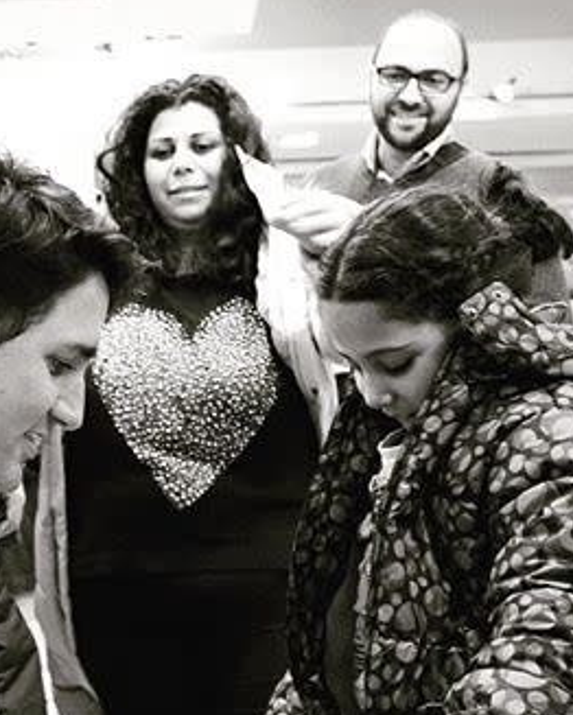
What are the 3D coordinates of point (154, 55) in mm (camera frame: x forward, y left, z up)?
(4470, 440, 995)

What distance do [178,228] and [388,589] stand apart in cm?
93

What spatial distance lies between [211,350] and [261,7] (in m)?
2.78

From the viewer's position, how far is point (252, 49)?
491 centimetres

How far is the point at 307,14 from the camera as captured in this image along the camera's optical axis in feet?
16.0

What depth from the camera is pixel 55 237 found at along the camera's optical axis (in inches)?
45.5

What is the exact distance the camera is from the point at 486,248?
4.80 feet

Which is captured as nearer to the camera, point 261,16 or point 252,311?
point 252,311

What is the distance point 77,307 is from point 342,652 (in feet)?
1.63

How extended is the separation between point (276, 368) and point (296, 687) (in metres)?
0.68

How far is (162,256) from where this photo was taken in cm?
209

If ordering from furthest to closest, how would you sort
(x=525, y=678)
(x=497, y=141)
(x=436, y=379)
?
(x=497, y=141), (x=436, y=379), (x=525, y=678)

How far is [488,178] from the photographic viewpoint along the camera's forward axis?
1.98m

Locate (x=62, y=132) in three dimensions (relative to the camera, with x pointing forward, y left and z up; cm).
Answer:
(438, 73, 74)

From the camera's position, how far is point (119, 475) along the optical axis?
202 cm

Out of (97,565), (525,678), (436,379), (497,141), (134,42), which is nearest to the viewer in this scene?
(525,678)

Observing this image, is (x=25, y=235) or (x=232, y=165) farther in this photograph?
(x=232, y=165)

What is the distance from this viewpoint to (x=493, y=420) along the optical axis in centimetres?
129

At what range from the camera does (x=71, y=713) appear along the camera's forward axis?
86.2 inches

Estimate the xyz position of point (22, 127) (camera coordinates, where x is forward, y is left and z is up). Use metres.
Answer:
(4.32, 0.85, 0.74)

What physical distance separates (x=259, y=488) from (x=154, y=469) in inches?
6.4

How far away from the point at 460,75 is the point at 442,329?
3.64 ft

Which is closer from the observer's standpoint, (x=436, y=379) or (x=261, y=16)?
(x=436, y=379)
